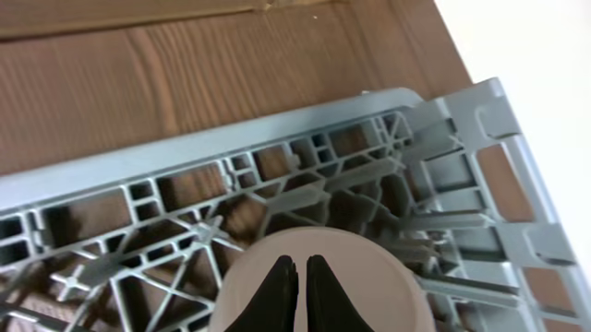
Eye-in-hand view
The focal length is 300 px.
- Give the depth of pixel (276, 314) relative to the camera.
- 6.2 centimeters or so.
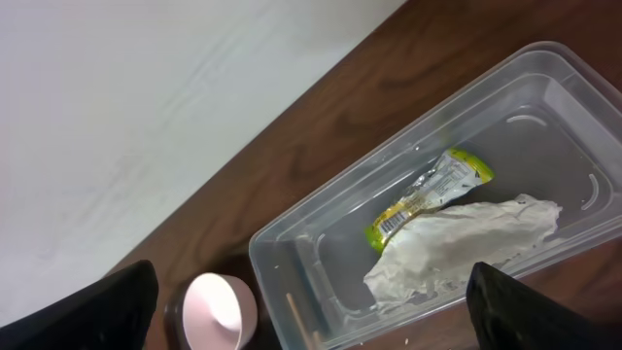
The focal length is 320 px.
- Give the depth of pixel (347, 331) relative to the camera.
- 36.5 centimeters or so.
